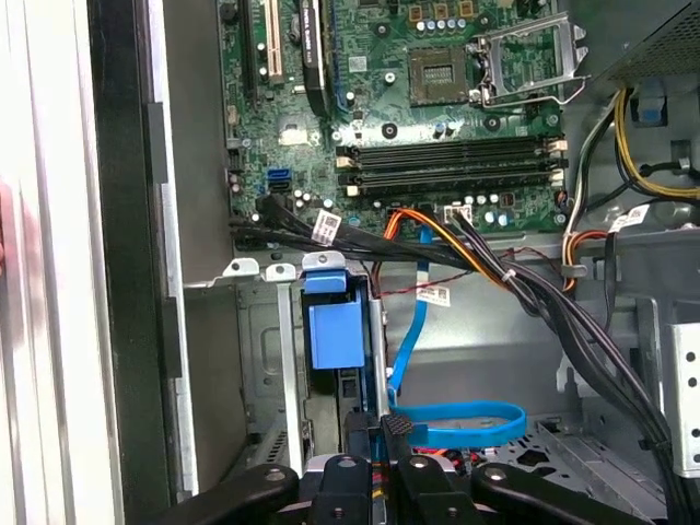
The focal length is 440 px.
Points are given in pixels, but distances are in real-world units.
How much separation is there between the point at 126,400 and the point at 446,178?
239 mm

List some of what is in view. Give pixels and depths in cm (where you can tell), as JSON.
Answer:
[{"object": "flat bright blue cable", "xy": [454, 420]}, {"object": "blue latch", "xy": [330, 334], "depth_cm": 17.8}]

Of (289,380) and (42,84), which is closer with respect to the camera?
(289,380)

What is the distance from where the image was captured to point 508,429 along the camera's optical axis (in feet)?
0.565

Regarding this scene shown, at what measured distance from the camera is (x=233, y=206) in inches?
12.54

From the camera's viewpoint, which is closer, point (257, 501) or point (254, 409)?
point (257, 501)

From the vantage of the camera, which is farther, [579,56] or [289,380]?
[579,56]

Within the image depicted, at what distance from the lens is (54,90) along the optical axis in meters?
0.346

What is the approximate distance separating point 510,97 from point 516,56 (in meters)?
0.032

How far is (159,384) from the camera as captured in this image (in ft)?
0.537

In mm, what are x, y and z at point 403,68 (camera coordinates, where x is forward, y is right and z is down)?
(318, 41, -147)

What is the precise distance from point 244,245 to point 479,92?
0.204m

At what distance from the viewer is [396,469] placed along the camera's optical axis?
0.117m

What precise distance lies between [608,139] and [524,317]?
0.478ft

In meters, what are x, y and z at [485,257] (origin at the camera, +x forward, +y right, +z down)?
(0.262, 0.083, -0.006)

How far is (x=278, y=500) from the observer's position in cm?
10.4

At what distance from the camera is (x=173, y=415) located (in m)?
0.168

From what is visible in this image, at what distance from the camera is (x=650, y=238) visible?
222mm
